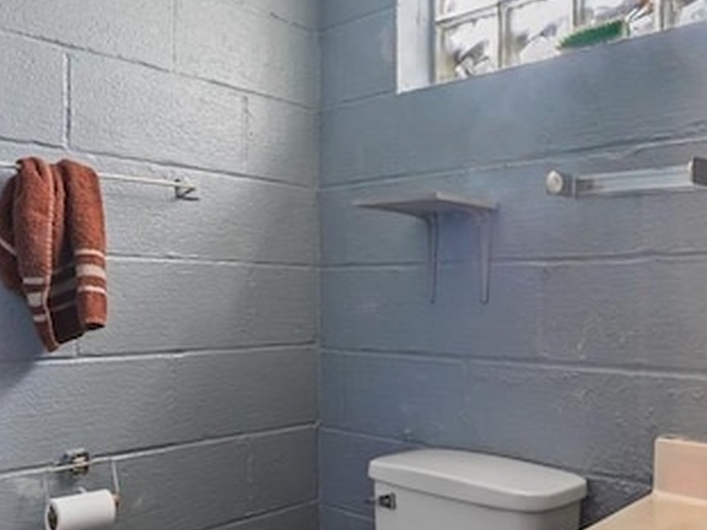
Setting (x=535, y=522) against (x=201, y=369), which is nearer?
(x=535, y=522)

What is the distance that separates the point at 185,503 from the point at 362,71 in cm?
118

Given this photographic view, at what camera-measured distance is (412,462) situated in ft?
5.28

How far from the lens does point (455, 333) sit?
5.69ft

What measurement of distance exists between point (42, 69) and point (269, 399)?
0.91 m

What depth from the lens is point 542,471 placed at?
150 centimetres

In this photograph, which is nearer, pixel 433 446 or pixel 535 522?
pixel 535 522

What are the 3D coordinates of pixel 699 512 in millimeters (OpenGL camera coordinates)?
(618, -445, -1216)

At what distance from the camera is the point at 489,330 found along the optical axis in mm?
1665

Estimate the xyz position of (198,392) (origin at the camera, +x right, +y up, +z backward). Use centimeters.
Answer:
(-36, -31, -184)

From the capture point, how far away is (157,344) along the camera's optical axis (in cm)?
178

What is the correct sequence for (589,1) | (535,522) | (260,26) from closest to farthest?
(535,522)
(589,1)
(260,26)

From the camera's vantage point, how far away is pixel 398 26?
75.4 inches

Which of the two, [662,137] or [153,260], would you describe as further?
[153,260]

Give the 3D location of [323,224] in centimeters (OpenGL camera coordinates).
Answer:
(-7, 11, -208)

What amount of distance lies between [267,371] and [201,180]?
51 cm

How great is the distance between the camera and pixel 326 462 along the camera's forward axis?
6.71ft

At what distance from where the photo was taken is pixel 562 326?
1.53 m

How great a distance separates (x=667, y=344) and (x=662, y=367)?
0.15 ft

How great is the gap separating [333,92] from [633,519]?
137 centimetres

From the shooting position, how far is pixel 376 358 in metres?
1.92

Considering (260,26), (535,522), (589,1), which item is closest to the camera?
(535,522)

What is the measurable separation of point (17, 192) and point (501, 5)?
1171 mm
